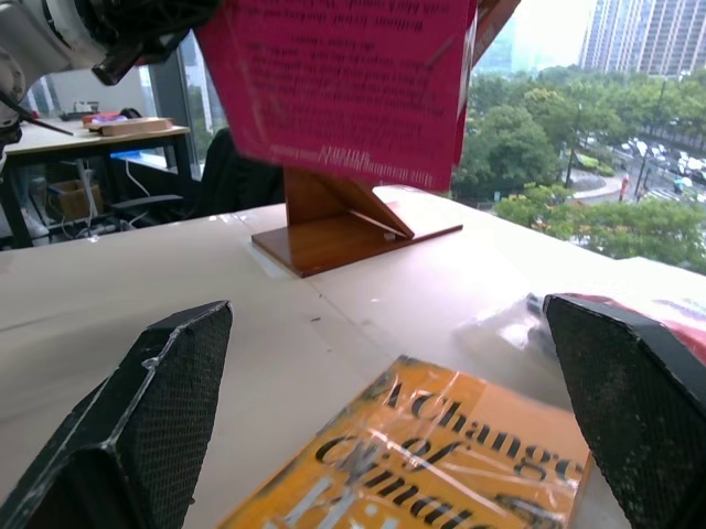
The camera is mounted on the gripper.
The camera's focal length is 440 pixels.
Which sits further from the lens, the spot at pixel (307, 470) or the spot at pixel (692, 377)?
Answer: spot at pixel (307, 470)
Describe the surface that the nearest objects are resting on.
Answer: They are resting on a smooth, glossy, off-white tabletop with a visible seam.
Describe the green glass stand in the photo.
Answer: The stand isn't green glass; it is brown and looks like polished wood.
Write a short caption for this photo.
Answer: A robot gripper's view of two books and a wooden stand in a room high above a leafy street.
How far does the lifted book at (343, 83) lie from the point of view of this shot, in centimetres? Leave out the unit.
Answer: 24.0
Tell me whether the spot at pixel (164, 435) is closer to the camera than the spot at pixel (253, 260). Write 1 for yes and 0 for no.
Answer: 1
